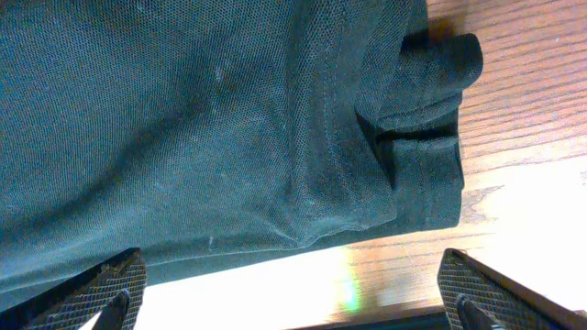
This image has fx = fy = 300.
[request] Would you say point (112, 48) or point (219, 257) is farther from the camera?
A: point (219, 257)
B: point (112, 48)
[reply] A: point (219, 257)
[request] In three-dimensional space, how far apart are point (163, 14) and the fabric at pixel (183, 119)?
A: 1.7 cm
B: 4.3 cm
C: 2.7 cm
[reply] B: 4.3 cm
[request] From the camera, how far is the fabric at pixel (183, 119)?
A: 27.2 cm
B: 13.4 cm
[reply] B: 13.4 cm
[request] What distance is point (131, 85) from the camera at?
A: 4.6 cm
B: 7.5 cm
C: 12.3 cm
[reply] C: 12.3 cm
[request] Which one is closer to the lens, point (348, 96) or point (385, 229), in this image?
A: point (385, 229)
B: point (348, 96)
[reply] B: point (348, 96)
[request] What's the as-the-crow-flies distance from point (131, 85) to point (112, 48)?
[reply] 1.5 cm
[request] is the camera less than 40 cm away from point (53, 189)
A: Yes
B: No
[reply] A: Yes
